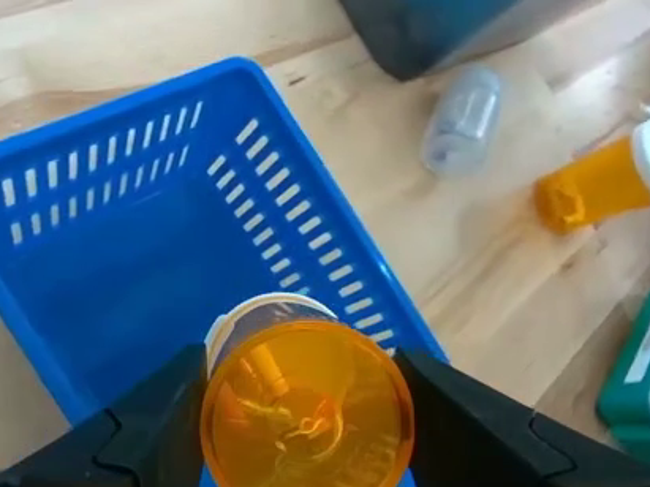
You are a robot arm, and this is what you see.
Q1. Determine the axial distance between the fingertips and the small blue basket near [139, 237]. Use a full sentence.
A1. In the pointing direction, the distance still to close between the jaws and the small blue basket near [139, 237] is 102 millimetres.

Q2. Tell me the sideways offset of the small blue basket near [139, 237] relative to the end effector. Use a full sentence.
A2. The left/right gap between the gripper fingers and the small blue basket near [139, 237] measures 55 millimetres left.

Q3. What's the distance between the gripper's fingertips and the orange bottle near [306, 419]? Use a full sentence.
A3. The distance from the fingertips to the orange bottle near [306, 419] is 18 millimetres.

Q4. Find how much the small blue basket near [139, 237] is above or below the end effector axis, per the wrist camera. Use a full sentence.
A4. In the wrist view, the vertical jog that puts the tool tip in line with the small blue basket near [139, 237] is 5 millimetres up.

